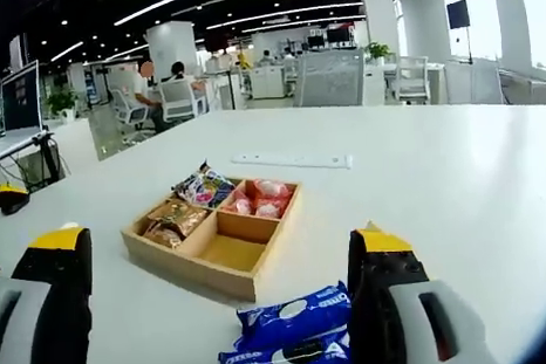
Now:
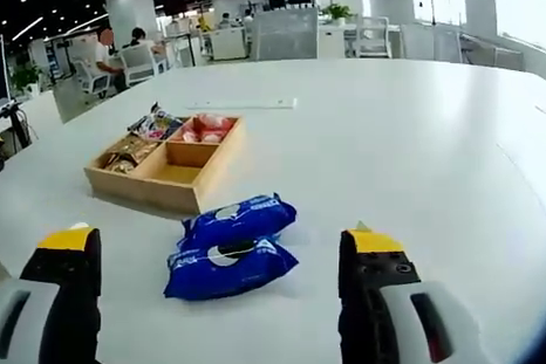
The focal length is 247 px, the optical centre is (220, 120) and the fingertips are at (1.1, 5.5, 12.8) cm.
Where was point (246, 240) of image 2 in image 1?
[313, 342]
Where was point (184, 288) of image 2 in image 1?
out of view
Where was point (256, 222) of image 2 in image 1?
[323, 322]
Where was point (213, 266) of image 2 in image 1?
out of view
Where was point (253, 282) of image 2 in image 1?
out of view
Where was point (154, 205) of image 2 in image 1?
[202, 284]
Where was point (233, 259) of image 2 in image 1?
out of view
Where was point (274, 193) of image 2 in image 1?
[339, 281]
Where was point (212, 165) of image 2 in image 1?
[273, 248]
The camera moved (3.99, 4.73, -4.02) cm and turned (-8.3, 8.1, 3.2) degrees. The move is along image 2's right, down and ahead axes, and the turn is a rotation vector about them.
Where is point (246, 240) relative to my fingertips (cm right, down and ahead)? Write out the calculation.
In image 1: (313, 342)
Lens distortion: too large to triangulate
Depth ≈ 19.8 cm
Right of the camera ≈ 2.3 cm
Down from the camera ≈ 10.5 cm
Offset = (right, down, depth) − fingertips = (2.3, 10.5, 19.8) − (1.1, 5.5, 12.8) = (1.2, 5.0, 7.0) cm
Between the fingers? no
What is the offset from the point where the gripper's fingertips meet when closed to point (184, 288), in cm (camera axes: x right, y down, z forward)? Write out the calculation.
In image 1: out of view, so can't triangulate
Depth ≈ 16.7 cm
Right of the camera ≈ -2.9 cm
Down from the camera ≈ 13.8 cm
Offset = (right, down, depth) − fingertips = (-2.9, 13.8, 16.7) − (1.1, 5.5, 12.8) = (-4.0, 8.3, 3.9) cm
Between the fingers? no
